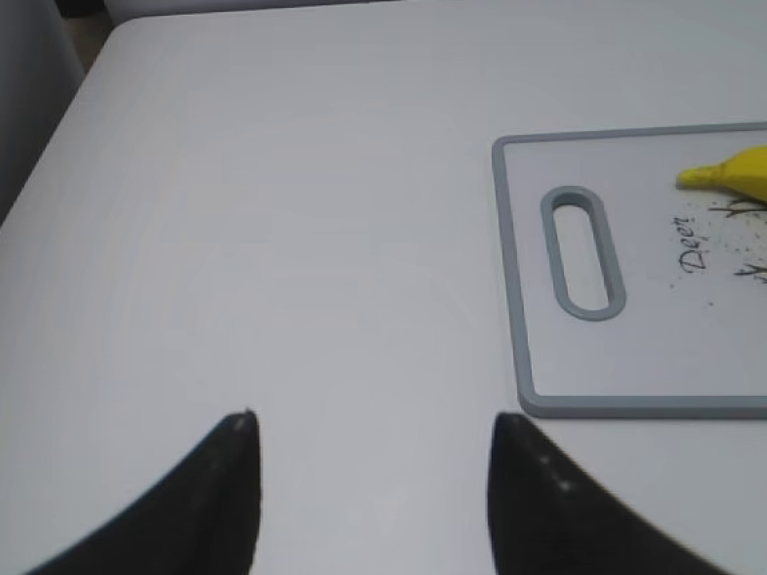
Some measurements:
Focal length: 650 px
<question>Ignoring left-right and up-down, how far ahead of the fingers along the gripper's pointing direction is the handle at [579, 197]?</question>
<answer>The along-axis distance from the fingertips to the handle at [579, 197] works out to 34.4 centimeters.</answer>
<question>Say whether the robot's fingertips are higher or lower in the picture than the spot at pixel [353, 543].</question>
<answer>In the picture, the robot's fingertips appear higher than the spot at pixel [353, 543].</answer>
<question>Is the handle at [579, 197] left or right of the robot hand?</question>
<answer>In this image, the handle at [579, 197] sits on the gripper's right.</answer>
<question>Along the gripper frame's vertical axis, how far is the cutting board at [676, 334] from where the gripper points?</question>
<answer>The up/down offset of the cutting board at [676, 334] from the tool axis, in gripper coordinates, is 8.3 centimeters down.</answer>
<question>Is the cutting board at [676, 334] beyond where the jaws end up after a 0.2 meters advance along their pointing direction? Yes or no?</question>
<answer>yes</answer>
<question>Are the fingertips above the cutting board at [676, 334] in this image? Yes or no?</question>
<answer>No.</answer>
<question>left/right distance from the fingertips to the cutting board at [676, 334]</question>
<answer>I need to move sideways to line up with the cutting board at [676, 334], and the move is 17.5 centimeters to the right.</answer>
